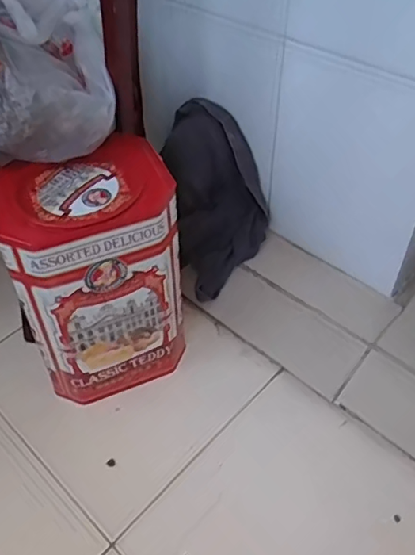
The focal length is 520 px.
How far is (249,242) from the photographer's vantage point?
0.732 metres

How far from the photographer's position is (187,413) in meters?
0.644

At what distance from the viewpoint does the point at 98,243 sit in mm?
477

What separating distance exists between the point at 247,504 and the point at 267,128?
0.452 metres

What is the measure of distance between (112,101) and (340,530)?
0.494m

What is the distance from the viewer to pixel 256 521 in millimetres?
556

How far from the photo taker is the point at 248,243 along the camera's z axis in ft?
2.398

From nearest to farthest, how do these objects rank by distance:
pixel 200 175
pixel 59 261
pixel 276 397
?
1. pixel 59 261
2. pixel 276 397
3. pixel 200 175

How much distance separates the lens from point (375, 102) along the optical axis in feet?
1.819

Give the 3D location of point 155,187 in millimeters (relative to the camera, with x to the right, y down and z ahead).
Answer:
(-50, -87, 503)

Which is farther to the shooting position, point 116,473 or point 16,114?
point 116,473

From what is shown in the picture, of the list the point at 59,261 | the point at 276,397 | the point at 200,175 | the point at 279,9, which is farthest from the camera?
the point at 200,175

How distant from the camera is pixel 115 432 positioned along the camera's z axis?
0.619 metres

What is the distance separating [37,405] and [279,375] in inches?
11.83

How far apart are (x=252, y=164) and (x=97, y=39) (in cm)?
29.3

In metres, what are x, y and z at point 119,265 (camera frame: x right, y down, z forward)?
(-0.085, -0.012, 0.505)

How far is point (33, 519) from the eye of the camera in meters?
0.551

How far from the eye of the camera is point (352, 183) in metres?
0.655

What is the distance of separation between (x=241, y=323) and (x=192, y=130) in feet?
0.872

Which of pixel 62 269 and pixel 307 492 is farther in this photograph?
pixel 307 492

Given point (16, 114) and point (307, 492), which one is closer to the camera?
point (16, 114)

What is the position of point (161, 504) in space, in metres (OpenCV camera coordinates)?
(-0.049, 0.238, 0.561)

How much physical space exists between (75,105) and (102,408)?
0.355 m
